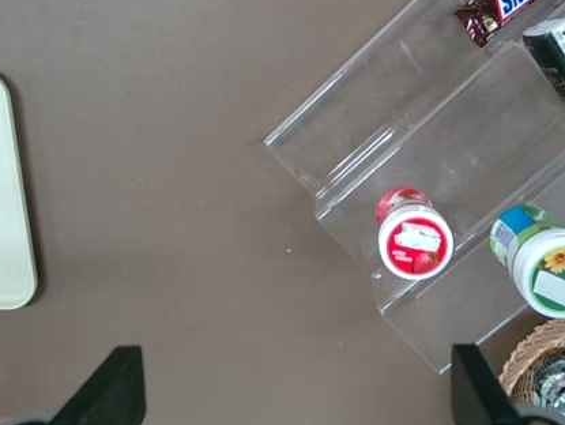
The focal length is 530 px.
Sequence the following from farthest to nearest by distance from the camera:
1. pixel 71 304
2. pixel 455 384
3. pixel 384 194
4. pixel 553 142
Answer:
pixel 71 304 → pixel 553 142 → pixel 384 194 → pixel 455 384

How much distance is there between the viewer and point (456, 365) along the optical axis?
0.420 ft

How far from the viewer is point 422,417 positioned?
61.3 centimetres

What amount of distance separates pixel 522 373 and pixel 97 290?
1.527 ft

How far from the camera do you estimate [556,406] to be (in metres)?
0.51

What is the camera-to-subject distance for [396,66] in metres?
0.51

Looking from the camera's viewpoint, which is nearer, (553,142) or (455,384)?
(455,384)

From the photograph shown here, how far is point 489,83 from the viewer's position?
501 mm

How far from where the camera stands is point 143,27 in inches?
20.86

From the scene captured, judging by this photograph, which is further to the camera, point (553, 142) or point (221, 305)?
point (221, 305)

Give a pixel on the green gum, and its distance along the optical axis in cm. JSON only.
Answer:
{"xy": [552, 264], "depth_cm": 31.1}

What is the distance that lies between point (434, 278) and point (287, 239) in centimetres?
19.7

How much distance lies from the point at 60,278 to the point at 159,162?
0.18 metres

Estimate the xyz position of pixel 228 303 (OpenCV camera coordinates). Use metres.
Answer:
(-0.059, 0.099, 0.602)

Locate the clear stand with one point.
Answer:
(545, 132)

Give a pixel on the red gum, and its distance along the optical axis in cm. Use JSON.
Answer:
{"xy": [415, 236], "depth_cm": 37.9}

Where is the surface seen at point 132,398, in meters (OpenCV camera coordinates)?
(-0.037, 0.047, 0.141)

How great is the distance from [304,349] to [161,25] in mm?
381

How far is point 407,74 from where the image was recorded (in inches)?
20.10

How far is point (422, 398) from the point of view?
1.990 feet
